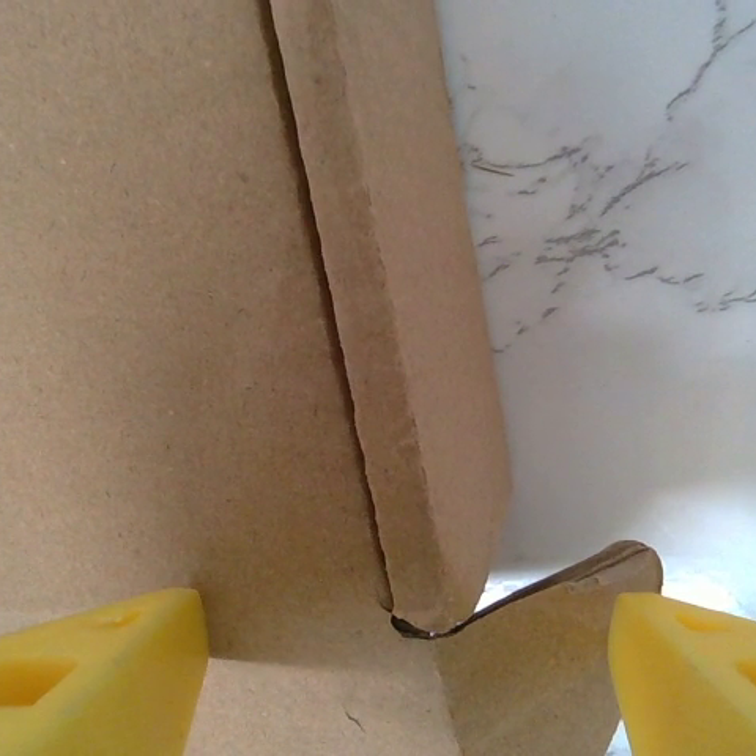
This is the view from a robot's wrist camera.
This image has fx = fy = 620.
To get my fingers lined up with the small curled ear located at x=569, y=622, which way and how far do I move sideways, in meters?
0.026 meters right
